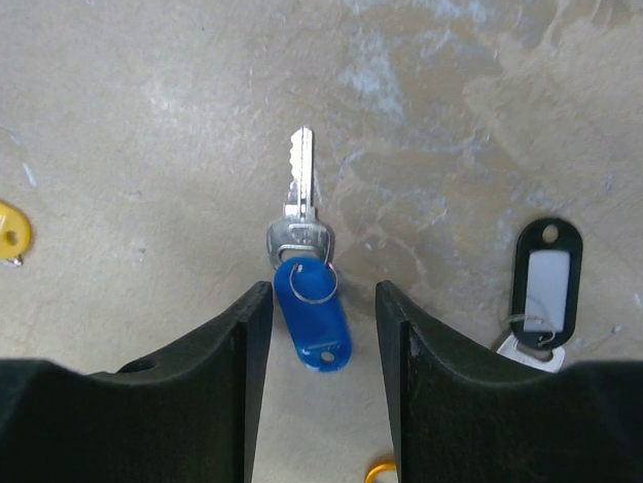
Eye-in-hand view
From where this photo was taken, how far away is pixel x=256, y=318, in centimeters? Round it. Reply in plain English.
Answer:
Pixel x=256, y=318 lies at roughly 11 centimeters from the camera.
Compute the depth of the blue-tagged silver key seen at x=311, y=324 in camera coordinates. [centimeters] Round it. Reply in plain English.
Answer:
Seen from the camera, the blue-tagged silver key seen at x=311, y=324 lies at a depth of 15 centimeters.
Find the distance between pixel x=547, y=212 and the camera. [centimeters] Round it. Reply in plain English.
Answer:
Pixel x=547, y=212 appears at a camera distance of 14 centimeters.
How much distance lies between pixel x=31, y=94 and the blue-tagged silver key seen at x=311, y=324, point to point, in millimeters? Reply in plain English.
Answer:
The real-world distance between pixel x=31, y=94 and the blue-tagged silver key seen at x=311, y=324 is approximately 138 millimeters.
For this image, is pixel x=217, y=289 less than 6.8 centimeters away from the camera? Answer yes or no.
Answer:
no
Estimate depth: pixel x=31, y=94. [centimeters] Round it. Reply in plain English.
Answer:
The camera is separated from pixel x=31, y=94 by 15 centimeters.
